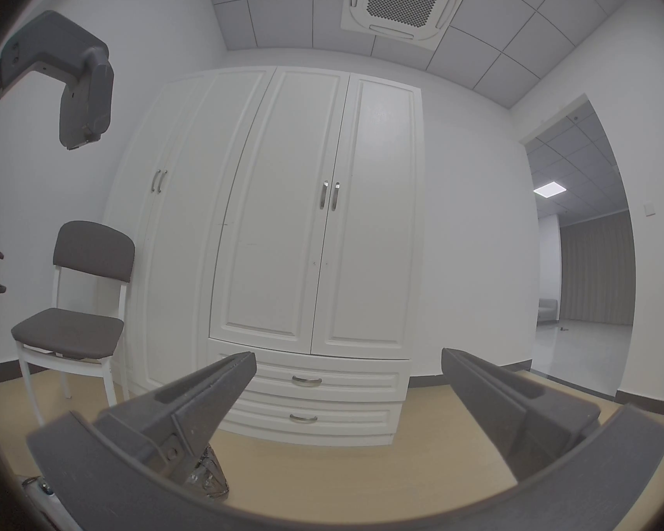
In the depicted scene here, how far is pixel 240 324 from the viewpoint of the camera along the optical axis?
2.332ft

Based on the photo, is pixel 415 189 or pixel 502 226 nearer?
pixel 415 189

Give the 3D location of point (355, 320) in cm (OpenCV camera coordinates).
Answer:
(8.5, 20.2, 73.3)

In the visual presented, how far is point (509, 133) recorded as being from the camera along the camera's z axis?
145.1 centimetres

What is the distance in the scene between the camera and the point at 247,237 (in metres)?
0.726

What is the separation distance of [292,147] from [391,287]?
694 mm

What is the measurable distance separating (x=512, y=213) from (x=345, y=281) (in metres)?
1.793

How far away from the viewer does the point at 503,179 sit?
1398 mm

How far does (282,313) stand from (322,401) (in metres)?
0.380

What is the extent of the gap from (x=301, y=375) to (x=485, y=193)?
73.44 inches

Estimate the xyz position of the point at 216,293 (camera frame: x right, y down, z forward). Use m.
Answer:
(-0.438, 0.110, 0.710)

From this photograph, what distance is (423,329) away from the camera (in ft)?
4.228

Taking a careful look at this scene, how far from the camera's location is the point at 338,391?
0.702m

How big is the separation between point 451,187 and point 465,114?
3.109 feet

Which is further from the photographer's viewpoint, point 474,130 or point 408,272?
point 474,130

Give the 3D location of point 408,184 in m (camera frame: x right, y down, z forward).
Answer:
(0.317, -0.337, 0.768)

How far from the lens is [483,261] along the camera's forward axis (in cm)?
134.1

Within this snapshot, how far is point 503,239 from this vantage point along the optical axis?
4.482 ft

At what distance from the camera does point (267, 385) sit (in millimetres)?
693

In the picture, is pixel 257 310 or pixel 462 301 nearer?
pixel 257 310

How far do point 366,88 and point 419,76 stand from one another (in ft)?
4.497
